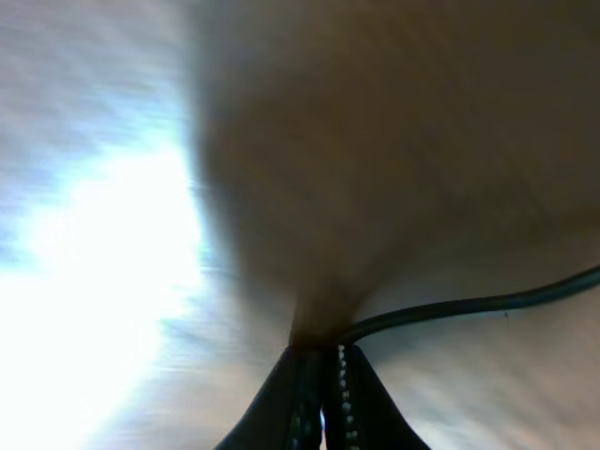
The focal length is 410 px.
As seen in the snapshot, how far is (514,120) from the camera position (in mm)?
69

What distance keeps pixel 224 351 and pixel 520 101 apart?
80 millimetres

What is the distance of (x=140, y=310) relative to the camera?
89 millimetres

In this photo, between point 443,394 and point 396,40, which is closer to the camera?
point 396,40

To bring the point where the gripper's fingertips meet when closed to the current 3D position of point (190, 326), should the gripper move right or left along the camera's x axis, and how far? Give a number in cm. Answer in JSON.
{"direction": "left", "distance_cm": 2.9}

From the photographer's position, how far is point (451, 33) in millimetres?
62

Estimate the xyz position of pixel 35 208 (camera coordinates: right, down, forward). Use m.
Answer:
(-0.048, -0.003, 0.076)

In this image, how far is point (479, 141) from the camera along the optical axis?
7.1 cm

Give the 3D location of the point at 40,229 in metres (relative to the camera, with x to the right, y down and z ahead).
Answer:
(-0.049, 0.001, 0.078)

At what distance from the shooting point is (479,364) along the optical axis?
9.9cm

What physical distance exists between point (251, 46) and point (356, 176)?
28mm

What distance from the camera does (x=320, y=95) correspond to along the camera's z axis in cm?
6.7

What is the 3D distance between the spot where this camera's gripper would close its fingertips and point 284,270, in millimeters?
28

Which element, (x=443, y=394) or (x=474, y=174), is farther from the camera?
(x=443, y=394)

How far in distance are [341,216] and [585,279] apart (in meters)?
0.06

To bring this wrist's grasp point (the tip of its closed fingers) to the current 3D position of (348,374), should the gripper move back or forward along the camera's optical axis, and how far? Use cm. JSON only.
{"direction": "back", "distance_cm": 1.8}

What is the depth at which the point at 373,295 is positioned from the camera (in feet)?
0.29

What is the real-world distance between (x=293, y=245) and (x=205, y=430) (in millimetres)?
63

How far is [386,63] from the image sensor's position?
2.53 inches

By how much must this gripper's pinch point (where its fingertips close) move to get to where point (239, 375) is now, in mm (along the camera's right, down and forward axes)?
(-19, 3, 4)

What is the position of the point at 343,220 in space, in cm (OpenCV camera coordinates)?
(0.8, -0.1, 7.8)

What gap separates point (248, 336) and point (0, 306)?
0.169 feet

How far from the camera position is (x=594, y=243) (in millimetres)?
82

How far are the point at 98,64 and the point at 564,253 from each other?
95 mm

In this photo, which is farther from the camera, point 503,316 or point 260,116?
point 503,316
